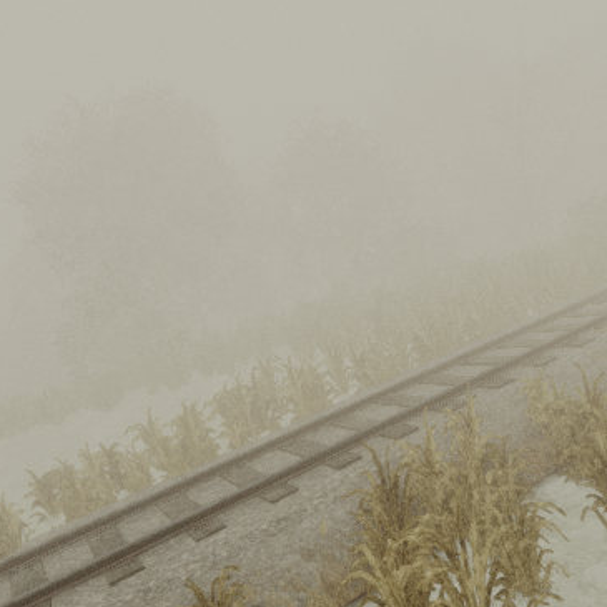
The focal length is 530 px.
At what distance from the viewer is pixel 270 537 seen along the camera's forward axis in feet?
22.0

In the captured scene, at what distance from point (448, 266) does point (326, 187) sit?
389 inches

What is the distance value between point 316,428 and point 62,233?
64.8 ft

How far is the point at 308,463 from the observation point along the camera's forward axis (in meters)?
8.29

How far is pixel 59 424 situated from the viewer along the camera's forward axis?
2339cm

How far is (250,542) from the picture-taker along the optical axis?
664cm

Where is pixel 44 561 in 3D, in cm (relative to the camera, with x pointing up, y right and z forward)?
(-395, -399, 741)

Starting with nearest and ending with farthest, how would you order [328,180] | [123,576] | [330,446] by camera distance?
[123,576] → [330,446] → [328,180]

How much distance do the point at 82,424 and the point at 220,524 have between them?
62.3 ft

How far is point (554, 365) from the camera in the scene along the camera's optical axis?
10464 mm

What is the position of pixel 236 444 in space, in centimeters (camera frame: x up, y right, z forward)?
(-334, -158, 1207)

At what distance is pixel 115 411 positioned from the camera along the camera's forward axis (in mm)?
24014

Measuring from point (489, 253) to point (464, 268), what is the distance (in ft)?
67.3

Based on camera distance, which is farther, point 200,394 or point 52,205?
point 52,205

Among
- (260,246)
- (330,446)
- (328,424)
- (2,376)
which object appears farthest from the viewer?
(2,376)

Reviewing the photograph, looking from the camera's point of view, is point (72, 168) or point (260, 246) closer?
point (72, 168)

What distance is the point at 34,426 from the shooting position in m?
25.3

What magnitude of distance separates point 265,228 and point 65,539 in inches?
1263

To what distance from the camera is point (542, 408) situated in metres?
7.77
